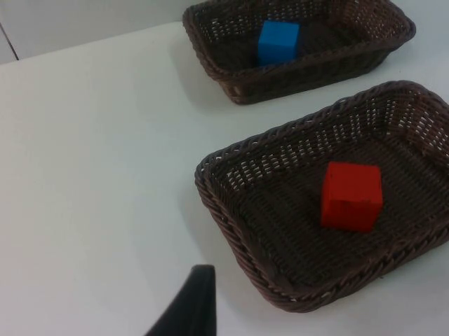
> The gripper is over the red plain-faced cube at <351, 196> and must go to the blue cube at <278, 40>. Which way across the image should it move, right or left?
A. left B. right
A. left
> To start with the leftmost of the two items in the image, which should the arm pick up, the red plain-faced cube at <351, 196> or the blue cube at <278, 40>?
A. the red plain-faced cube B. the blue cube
B. the blue cube
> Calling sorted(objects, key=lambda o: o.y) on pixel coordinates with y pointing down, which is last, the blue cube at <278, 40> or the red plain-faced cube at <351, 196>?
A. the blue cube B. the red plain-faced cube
B. the red plain-faced cube
